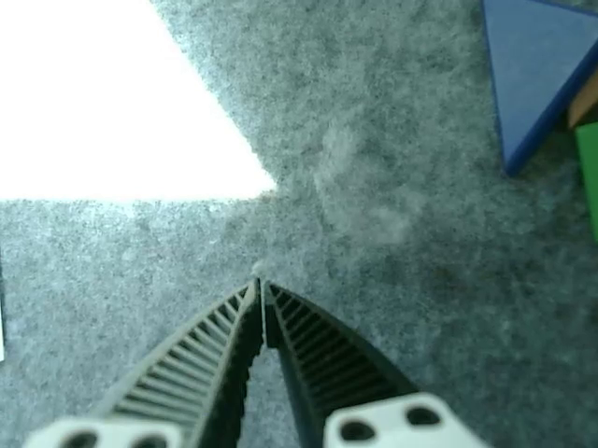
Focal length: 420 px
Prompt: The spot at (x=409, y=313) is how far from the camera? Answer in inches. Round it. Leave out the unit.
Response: 5

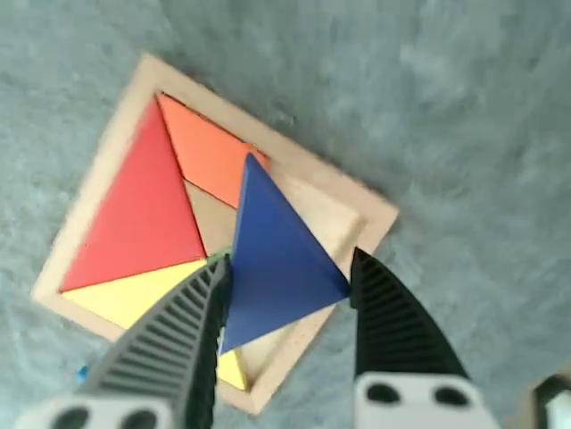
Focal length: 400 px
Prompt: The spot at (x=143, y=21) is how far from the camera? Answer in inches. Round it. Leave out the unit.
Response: 6

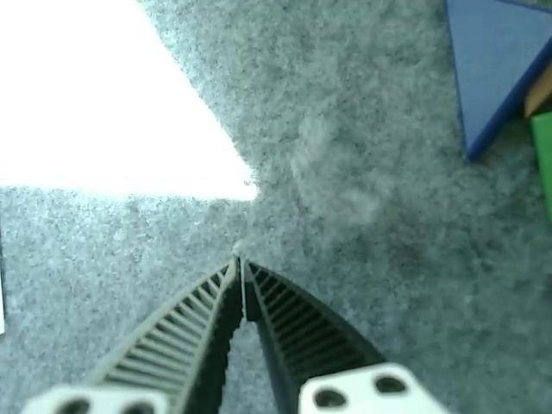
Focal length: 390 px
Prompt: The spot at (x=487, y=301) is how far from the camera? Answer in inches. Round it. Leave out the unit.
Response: 5

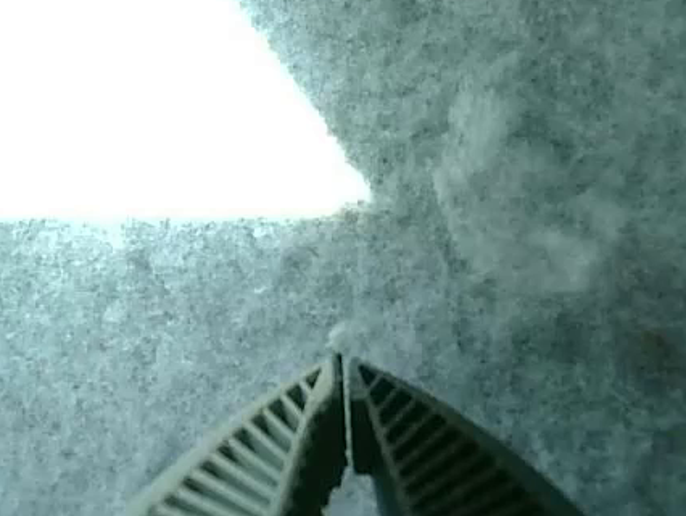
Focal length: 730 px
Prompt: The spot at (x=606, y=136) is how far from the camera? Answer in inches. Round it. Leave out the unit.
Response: 5

